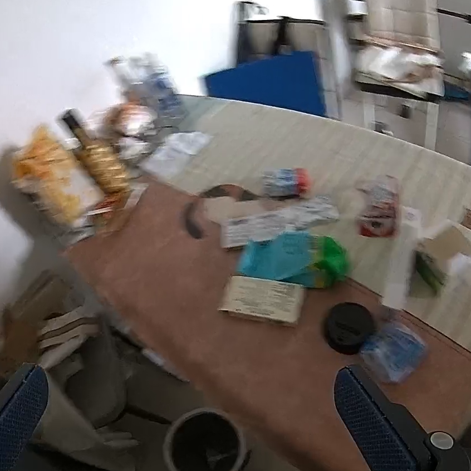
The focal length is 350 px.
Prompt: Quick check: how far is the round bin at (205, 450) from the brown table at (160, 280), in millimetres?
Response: Looks like 698 mm.

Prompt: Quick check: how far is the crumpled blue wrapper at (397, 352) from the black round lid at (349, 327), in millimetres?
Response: Looks like 94 mm.

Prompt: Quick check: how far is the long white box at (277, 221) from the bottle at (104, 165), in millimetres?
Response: Looks like 475 mm.

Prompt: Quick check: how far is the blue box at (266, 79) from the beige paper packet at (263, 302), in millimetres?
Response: Looks like 972 mm.

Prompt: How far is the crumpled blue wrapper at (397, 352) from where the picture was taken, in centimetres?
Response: The camera is 42.0 cm from the crumpled blue wrapper at (397, 352).

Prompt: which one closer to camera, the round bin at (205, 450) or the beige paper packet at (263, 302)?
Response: The beige paper packet is closer to the camera.

